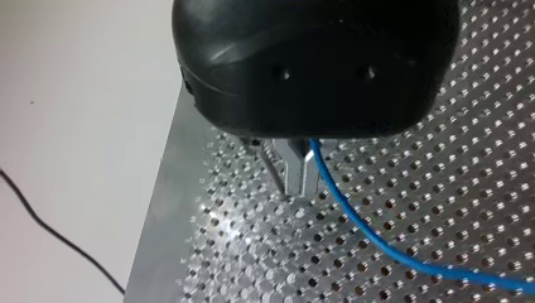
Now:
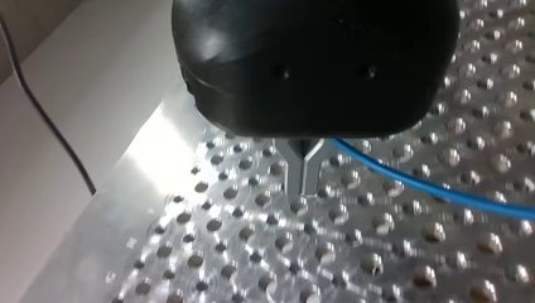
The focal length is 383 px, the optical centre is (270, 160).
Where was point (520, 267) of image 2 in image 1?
out of view
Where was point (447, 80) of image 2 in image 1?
[335, 207]
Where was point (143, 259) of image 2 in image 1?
out of view
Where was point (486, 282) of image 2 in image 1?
out of view
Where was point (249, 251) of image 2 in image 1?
out of view
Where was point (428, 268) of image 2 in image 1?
out of view
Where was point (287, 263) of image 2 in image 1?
out of view
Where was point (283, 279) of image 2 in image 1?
out of view
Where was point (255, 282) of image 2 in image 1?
out of view
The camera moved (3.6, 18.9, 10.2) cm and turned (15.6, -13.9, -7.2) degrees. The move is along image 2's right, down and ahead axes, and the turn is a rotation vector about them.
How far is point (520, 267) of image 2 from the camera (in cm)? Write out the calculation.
Same point in image 1: out of view, so can't triangulate
Depth by eye ≈ 14.0 cm
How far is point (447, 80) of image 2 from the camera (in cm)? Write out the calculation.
Same point in image 1: (335, 207)
Lens distortion: small
Without the rotation = (335, 207) rotated by (-15.6, 13.9, 7.2) degrees = (432, 344)
Disparity in y = 344 - 80 = 264 px
Pixels from centre = 344 - 160 = 184 px
Depth = (focal length · move down - pixels from centre · move ahead) / disparity = (383 · 18.9 - 184 · 10.2) / 264 = (7238.7 - 1876.8) / 264 = 5361.9 / 264 = 20.3 cm
